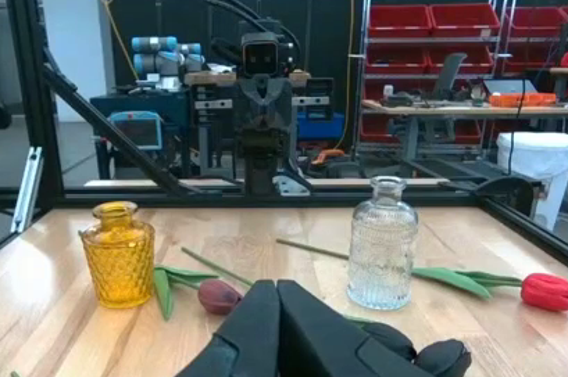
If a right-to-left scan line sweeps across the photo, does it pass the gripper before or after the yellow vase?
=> before
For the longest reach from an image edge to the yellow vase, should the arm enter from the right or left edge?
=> right
